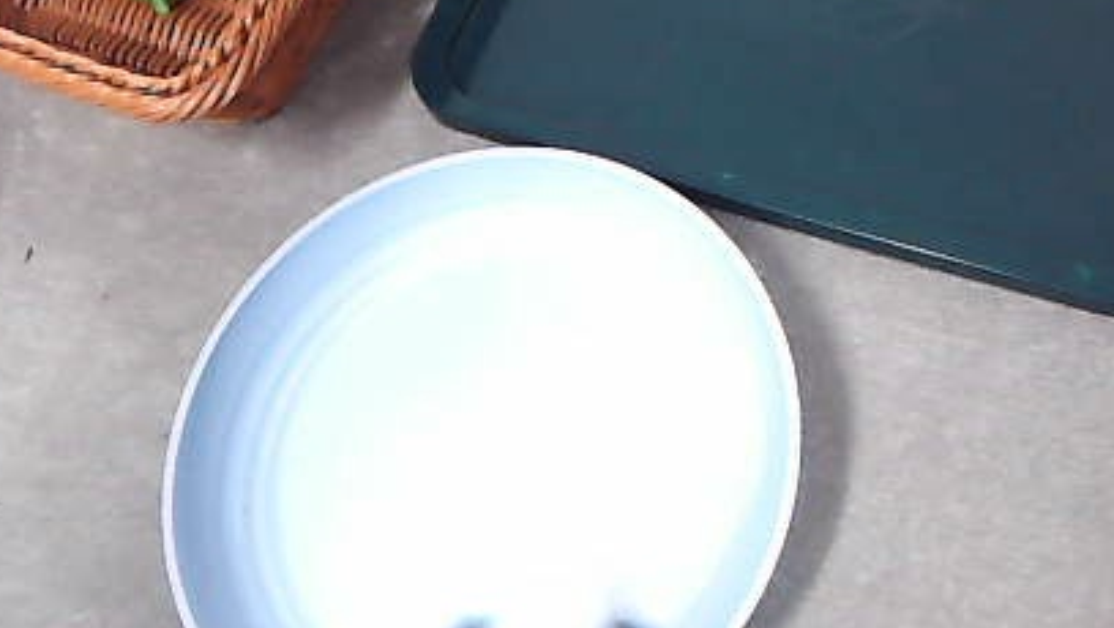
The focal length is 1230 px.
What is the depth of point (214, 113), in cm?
40.4
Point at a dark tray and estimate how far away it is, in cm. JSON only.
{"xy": [973, 31], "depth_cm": 38.1}
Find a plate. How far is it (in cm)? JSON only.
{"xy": [492, 405], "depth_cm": 39.4}
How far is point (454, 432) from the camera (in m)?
0.40
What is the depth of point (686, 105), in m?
0.40
